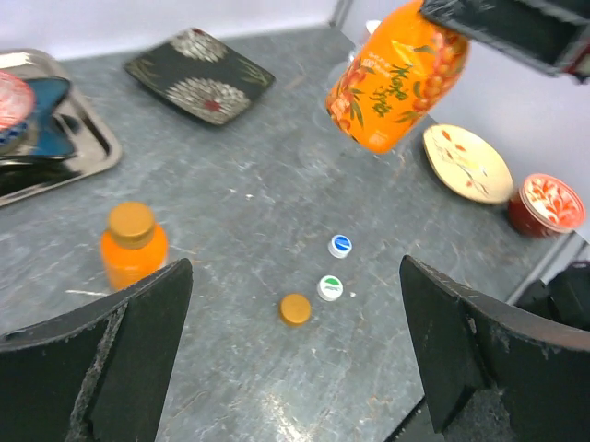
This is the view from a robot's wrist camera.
[request] Does the small orange bottle located at (132, 250) lie farther from the camera than the green-and-white cap located at (329, 288)?
[A] Yes
[B] No
[reply] [B]
[request] Pick the farther one: the larger orange bottle located at (396, 78) or the surface at (538, 184).
[A] the surface at (538, 184)
[B] the larger orange bottle located at (396, 78)
[reply] [A]
[request] How far back from the lens is the loose orange cap located at (295, 308)?
[A] 274 millimetres
[B] 444 millimetres
[reply] [B]
[request] From where this photo was taken, how far away is the blue-and-white cap located at (340, 245)?
[A] 512 millimetres
[B] 1047 millimetres
[reply] [A]
[request] Could you estimate how far the surface at (137, 298) is from the camera?
[A] 70 millimetres
[B] 48 millimetres
[C] 101 millimetres
[reply] [C]
[request] Quick check: how far is the blue-and-white cap located at (340, 245) from the larger orange bottle located at (396, 78)?
[A] 218 millimetres
[B] 313 millimetres
[C] 152 millimetres
[D] 450 millimetres
[reply] [B]
[request] How far away from the viewer does the surface at (324, 154) sit?
[A] 627 millimetres
[B] 1234 millimetres
[reply] [A]
